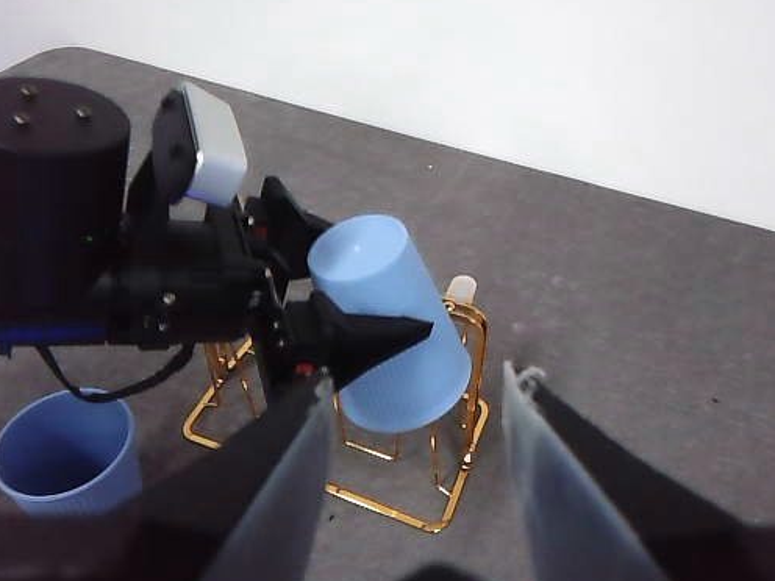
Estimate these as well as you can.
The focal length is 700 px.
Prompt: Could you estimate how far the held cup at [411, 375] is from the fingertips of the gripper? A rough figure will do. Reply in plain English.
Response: About 26 centimetres straight-line.

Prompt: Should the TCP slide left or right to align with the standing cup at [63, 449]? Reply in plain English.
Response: Pretty sure it's left.

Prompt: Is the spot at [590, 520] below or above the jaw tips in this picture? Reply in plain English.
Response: The spot at [590, 520] appears below the jaw tips in the picture.

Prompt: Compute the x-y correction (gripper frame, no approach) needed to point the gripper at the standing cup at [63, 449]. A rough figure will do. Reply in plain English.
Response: Move the gripper 25 centimetres left and 23 centimetres down.

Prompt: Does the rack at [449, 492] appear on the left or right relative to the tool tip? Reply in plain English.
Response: Right, I think.

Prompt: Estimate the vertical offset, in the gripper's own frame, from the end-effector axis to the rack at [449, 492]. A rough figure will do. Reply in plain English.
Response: The gripper's vertical error to the rack at [449, 492], expressed in its own frame, is 30 centimetres down.

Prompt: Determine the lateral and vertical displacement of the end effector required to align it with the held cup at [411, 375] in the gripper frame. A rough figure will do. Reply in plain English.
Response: Aligning the claw with the held cup at [411, 375] in gripper coordinates takes 1 centimetre left and 13 centimetres down.

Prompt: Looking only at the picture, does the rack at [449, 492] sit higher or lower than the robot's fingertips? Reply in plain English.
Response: In the picture, the rack at [449, 492] appears lower than the robot's fingertips.

